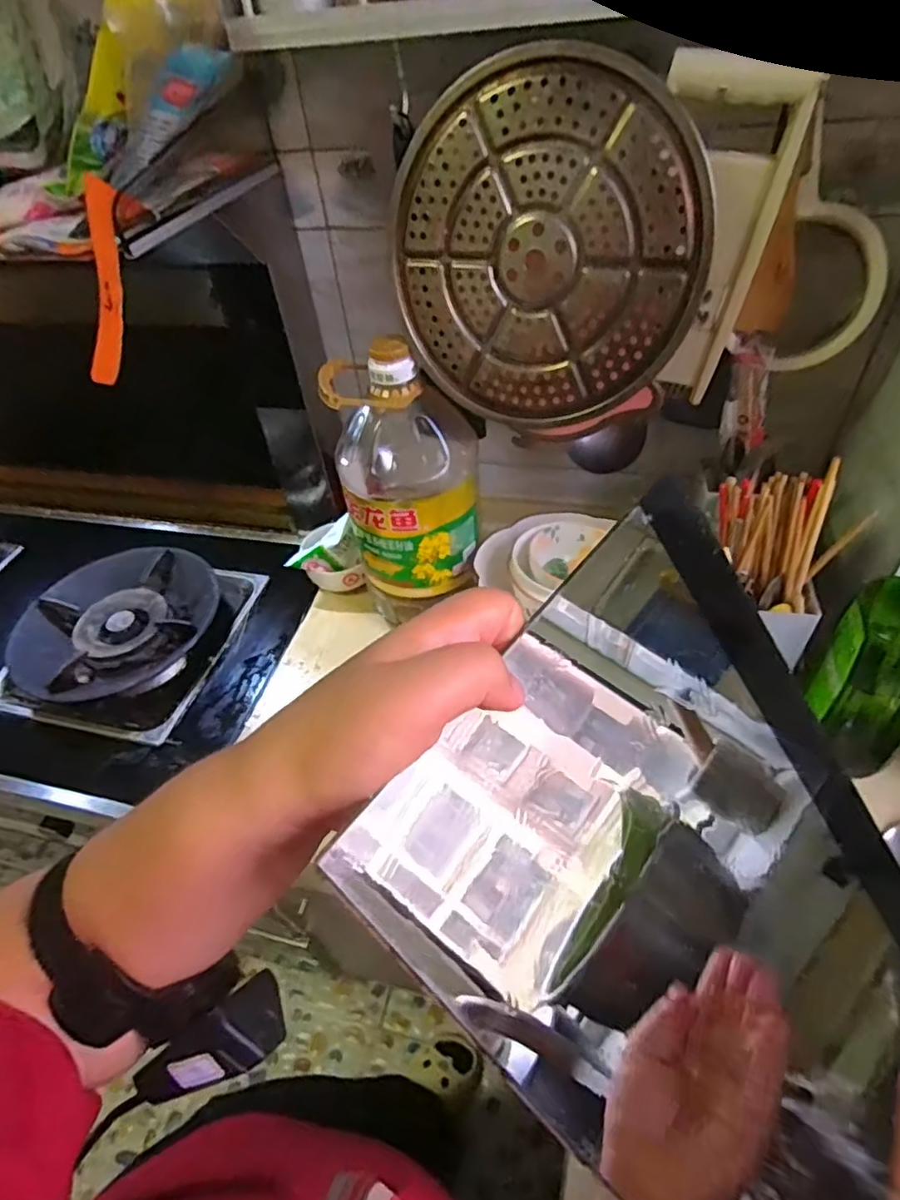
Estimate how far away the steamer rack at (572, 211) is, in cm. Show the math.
Endpoints: (547, 39), (547, 431)
Physical span ≈ 32.6 cm
Span in the image = 431 - 39 = 392 px
Focal length ≈ 610 px
Distance from the camera = focal length × physical span / span in the image = 610 × 32.6 / 392 = 50.7 cm
